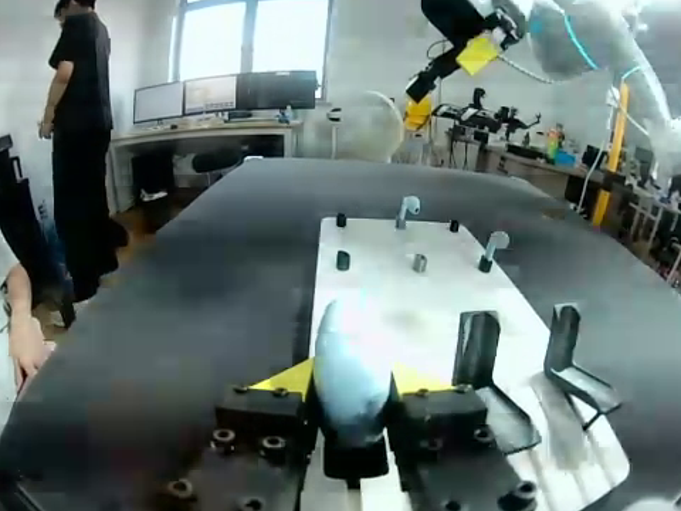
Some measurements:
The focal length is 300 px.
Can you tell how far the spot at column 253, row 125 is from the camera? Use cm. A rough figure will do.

About 182 centimetres

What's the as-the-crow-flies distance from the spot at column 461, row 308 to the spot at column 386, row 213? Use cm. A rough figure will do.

About 19 centimetres

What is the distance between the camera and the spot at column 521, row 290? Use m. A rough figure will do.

About 0.22 metres

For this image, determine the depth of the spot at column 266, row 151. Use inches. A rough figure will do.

About 81 inches

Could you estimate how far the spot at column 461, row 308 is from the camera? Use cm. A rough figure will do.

About 19 centimetres

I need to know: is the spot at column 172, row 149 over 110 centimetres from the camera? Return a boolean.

True

